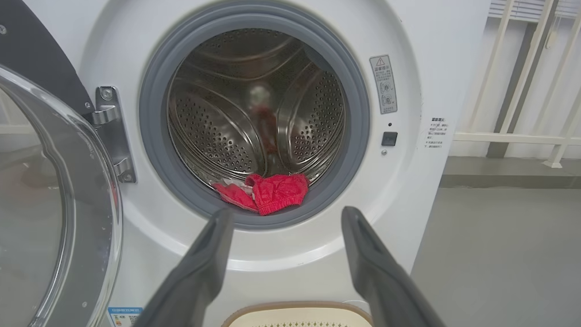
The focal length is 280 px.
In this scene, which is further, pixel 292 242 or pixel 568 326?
pixel 568 326

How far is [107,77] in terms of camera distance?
38.2cm

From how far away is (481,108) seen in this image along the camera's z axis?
4.907 feet

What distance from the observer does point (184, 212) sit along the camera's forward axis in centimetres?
47.0

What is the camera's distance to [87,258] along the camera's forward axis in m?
0.29

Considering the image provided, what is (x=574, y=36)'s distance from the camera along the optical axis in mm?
1276

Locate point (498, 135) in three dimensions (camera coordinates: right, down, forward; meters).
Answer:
(1.118, -0.151, 1.496)

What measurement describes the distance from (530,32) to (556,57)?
0.18 meters

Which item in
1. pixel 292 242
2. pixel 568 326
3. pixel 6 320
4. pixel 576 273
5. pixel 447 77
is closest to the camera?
pixel 6 320

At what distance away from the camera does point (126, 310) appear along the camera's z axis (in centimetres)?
51.6

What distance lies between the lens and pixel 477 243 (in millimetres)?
994

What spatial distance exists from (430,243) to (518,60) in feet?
3.69

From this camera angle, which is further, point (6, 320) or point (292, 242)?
point (292, 242)

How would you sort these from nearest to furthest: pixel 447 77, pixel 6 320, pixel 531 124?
pixel 6 320, pixel 447 77, pixel 531 124

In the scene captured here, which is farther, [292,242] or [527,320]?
[527,320]

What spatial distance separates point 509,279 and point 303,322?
718mm

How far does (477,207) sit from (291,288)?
1124 millimetres

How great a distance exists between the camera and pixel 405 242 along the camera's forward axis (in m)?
0.51

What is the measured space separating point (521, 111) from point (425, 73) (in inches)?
57.92

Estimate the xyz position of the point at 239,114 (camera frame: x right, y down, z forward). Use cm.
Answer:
(-14.2, -13.6, 79.5)

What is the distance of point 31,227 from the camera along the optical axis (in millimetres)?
281

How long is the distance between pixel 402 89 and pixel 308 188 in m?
0.23

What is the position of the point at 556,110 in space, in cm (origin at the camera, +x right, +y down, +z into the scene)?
(137.5, -27.9, 142.3)
